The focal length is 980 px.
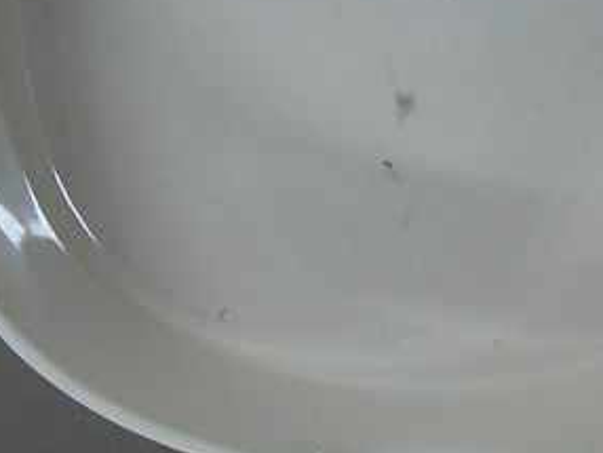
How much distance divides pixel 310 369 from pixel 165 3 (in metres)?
0.10

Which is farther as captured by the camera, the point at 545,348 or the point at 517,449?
the point at 545,348

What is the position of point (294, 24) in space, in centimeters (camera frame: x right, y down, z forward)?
(-0.2, -5.2, 25.6)

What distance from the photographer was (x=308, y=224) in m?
0.25

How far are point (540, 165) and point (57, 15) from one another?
0.418ft

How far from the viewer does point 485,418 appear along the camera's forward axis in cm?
23.2

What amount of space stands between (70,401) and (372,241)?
0.09 metres

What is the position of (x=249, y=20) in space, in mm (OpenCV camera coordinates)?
(-13, -52, 256)

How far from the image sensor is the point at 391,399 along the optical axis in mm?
242

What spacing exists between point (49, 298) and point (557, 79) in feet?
0.45

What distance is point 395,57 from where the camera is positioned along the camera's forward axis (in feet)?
0.83

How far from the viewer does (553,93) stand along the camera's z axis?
0.25 m

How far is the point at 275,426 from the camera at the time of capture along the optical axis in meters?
0.23

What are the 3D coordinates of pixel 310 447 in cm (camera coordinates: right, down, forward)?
(0.2, 5.1, 22.6)

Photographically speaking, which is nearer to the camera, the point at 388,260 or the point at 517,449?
the point at 517,449

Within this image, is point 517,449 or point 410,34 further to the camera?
point 410,34

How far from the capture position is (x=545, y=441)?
0.716 ft

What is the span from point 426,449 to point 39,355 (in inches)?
3.53

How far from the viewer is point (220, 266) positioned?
0.25 m

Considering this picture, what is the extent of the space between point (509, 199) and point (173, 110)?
8.8 centimetres

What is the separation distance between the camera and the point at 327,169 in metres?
0.25
